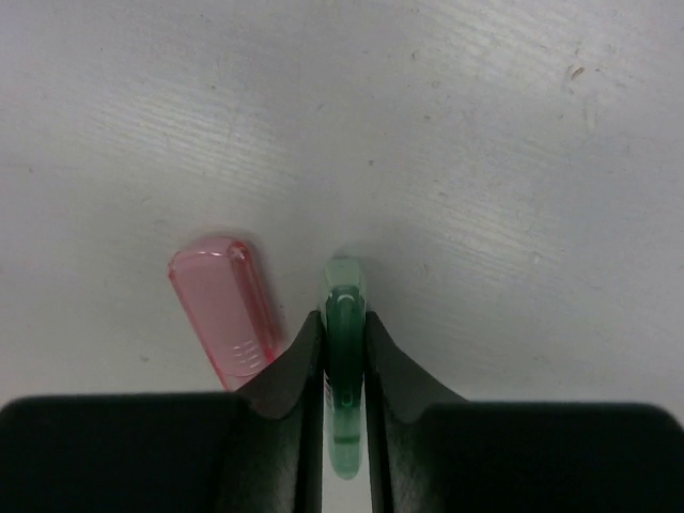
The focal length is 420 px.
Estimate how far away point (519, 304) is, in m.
0.14
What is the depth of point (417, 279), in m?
0.14
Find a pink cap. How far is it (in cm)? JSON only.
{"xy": [215, 278], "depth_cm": 13.4}
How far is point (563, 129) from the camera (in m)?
0.12
